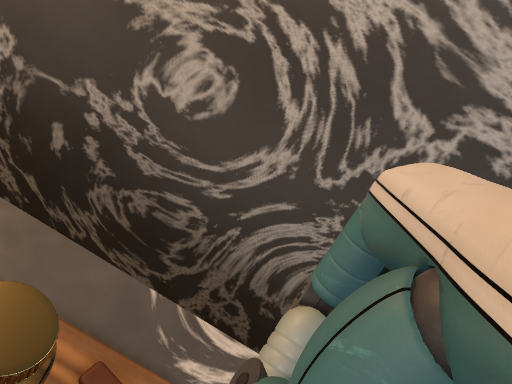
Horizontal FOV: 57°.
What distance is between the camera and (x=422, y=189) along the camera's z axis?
0.352 feet

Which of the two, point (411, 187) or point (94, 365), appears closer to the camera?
point (411, 187)

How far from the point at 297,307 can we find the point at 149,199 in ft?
3.591

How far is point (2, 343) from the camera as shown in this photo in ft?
1.128

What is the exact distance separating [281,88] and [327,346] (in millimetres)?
885

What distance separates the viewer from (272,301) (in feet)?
4.241

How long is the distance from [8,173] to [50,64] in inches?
15.47

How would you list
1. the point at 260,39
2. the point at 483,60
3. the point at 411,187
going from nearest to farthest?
1. the point at 411,187
2. the point at 483,60
3. the point at 260,39

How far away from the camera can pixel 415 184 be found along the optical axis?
0.112m

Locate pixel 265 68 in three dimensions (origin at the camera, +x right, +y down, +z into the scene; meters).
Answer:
(0.019, -0.245, 0.927)

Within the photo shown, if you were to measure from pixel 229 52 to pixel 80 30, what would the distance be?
0.328 meters

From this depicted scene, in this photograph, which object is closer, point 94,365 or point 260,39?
point 94,365

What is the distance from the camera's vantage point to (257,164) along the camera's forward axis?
3.467ft

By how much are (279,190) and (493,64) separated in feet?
1.634

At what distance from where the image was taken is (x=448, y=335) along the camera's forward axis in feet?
0.242

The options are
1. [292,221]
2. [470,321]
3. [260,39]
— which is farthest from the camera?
[292,221]

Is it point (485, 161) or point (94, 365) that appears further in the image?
point (485, 161)

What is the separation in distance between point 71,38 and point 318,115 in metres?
0.552

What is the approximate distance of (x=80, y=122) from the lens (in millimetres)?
1119

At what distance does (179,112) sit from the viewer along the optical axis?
1033 mm

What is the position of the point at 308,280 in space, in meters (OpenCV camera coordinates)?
(0.018, 0.030, 0.160)

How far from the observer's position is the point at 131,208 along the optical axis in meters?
1.233

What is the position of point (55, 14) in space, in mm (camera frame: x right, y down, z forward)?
(-420, -372, 978)
